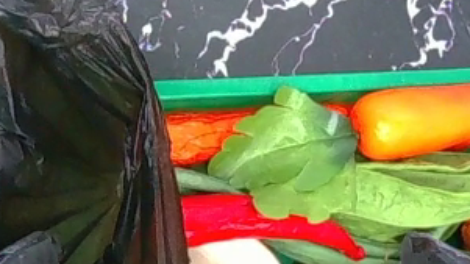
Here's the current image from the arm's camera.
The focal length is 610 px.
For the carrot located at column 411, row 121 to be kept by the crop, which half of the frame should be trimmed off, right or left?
left
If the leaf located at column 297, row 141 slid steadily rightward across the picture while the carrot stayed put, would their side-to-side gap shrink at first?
yes
